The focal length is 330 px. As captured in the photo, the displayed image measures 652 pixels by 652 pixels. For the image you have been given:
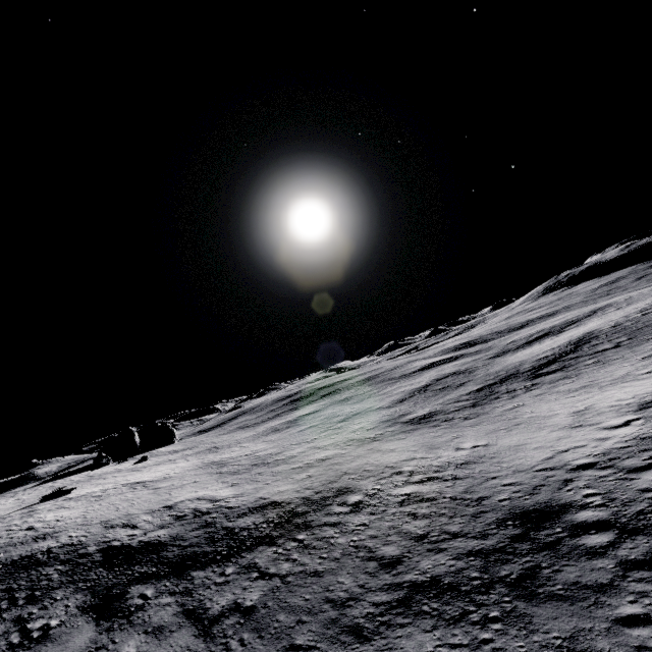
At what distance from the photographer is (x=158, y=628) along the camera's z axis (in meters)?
14.9

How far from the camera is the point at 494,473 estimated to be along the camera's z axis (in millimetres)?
18406

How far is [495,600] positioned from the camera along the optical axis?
10758mm

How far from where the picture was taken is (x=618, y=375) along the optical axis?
26047 millimetres

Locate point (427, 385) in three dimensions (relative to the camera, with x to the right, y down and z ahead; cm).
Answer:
(1587, 933, 5103)

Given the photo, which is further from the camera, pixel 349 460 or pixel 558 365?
pixel 558 365

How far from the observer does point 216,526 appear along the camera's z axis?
2322cm

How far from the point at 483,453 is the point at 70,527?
33.4 metres

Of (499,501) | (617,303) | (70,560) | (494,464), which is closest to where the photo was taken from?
(499,501)

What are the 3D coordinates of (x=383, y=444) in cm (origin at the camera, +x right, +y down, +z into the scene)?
(532, 1097, 3014)

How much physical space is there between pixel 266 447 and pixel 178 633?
3211 cm

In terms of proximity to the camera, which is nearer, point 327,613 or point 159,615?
point 327,613

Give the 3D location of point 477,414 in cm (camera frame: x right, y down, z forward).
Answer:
(1401, 816, 3019)

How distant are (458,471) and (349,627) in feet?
36.8

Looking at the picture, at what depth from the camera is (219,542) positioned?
20938 millimetres

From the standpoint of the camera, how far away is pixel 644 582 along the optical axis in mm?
9383

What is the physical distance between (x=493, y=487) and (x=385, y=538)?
6.23 meters

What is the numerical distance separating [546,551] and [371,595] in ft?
22.2

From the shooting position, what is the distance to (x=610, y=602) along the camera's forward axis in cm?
923

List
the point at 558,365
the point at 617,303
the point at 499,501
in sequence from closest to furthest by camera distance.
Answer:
the point at 499,501, the point at 558,365, the point at 617,303

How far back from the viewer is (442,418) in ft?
107

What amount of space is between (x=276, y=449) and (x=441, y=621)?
3381cm

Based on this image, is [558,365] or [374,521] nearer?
[374,521]
